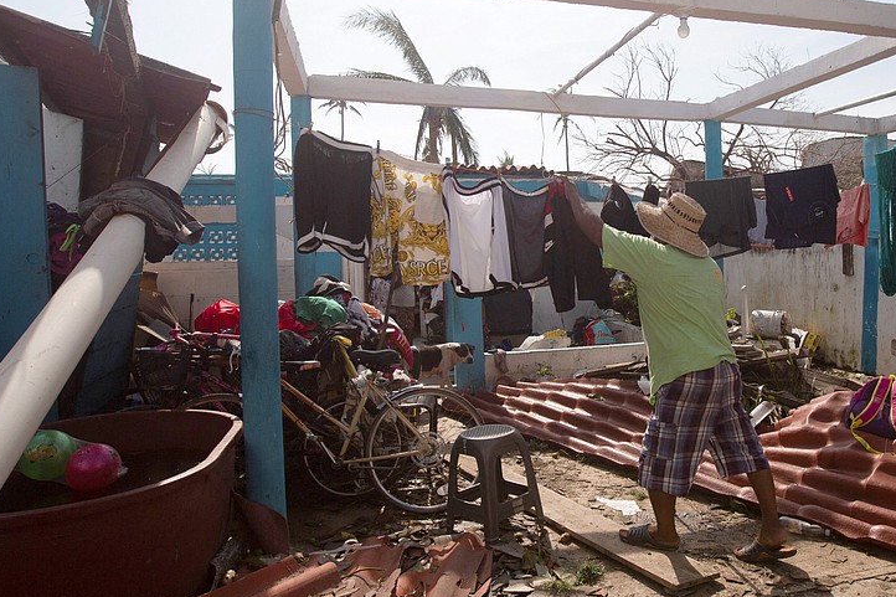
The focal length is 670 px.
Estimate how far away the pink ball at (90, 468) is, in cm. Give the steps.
Edges: (64, 470), (124, 470)
Real size ≈ 29.9 cm
Size in pixels = 124 - 64 = 60 px
Depth = focal length × real size / size in pixels = 670 × 29.9 / 60 = 333.9 cm
